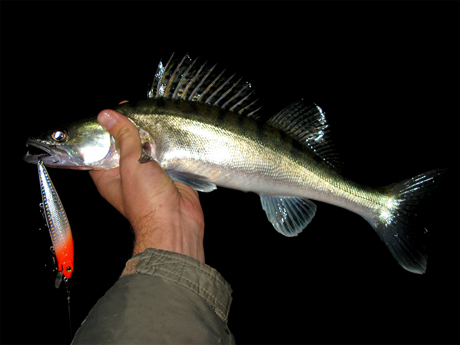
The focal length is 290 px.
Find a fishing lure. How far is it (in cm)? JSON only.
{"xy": [57, 226], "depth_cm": 28.2}
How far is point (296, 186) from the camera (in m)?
0.354
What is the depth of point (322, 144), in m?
0.368
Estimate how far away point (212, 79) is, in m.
0.350
